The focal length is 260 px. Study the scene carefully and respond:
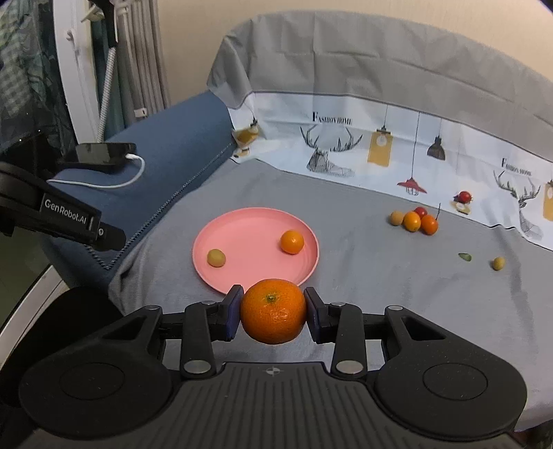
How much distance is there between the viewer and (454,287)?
0.357m

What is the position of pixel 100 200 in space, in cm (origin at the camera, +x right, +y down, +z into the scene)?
(-26.4, -4.6, 32.8)

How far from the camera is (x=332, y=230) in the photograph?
474 millimetres

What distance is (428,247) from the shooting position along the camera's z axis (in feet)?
1.417

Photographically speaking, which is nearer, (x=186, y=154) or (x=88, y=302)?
(x=88, y=302)

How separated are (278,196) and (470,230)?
0.445 metres

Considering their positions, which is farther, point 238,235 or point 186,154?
point 186,154

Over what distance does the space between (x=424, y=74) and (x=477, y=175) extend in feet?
1.047

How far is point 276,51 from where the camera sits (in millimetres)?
615

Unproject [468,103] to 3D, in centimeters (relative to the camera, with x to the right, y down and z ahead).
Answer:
(55.1, -36.4, 51.1)

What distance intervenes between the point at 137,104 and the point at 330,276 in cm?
89.6

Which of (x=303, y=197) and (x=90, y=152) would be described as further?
(x=303, y=197)

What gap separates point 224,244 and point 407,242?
336mm

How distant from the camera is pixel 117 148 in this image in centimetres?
37.7

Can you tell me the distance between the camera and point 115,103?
2.398 feet

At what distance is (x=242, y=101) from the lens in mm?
660

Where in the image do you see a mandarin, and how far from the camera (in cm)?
(273,312), 11.6 cm

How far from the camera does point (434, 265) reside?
39.9 cm
